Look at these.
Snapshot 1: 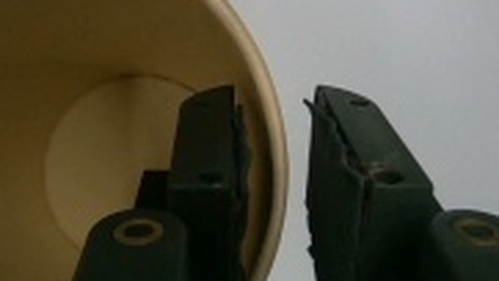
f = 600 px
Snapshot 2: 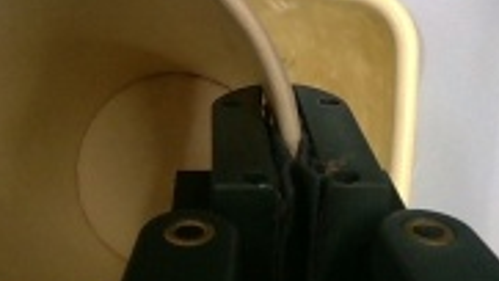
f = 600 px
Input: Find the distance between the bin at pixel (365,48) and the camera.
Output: 10.1 inches
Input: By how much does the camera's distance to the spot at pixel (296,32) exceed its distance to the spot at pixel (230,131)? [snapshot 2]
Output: 7.1 inches
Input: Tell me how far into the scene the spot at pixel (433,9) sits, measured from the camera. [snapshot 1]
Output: 6.7 inches
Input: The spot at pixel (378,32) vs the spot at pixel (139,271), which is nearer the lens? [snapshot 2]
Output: The spot at pixel (139,271)
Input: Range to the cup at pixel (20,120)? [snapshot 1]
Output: 5.3 inches
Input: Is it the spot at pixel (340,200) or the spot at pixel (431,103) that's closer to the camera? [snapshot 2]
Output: The spot at pixel (340,200)
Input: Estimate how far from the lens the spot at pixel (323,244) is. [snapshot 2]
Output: 3.2 inches
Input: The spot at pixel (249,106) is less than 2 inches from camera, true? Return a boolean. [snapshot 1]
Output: False
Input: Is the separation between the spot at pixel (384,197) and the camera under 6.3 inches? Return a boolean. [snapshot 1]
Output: True
